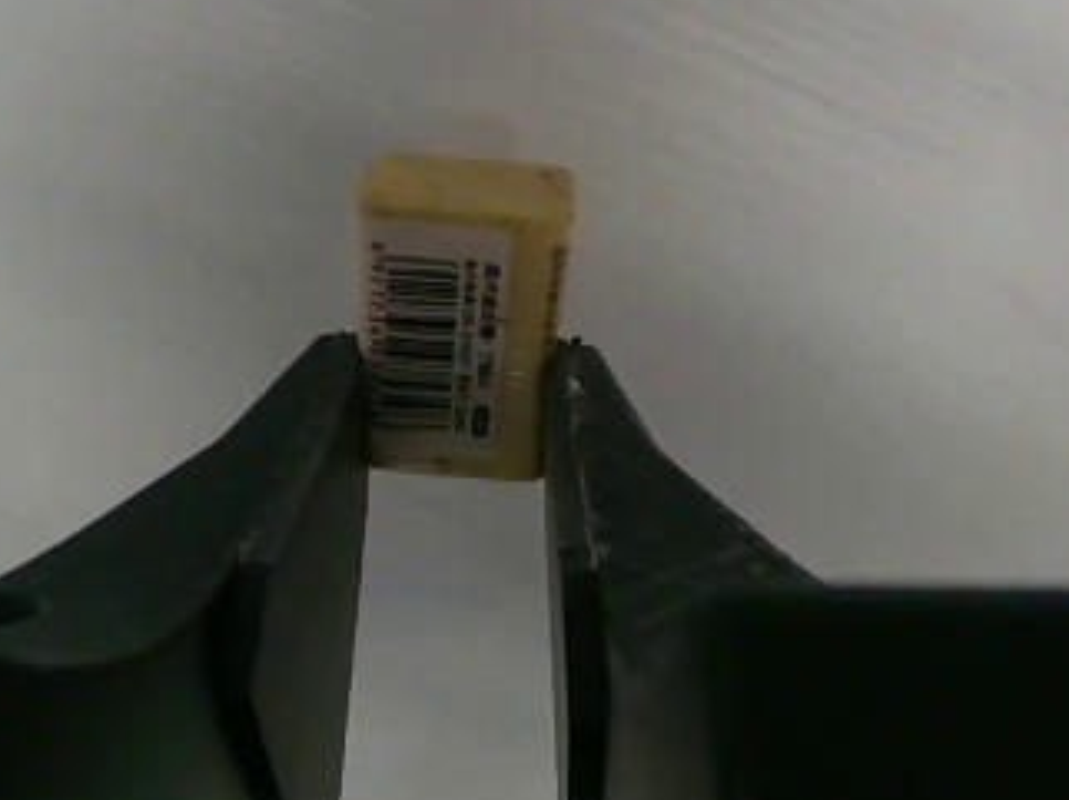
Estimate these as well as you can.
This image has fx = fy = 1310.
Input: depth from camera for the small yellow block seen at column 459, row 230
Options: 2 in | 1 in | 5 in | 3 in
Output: 5 in
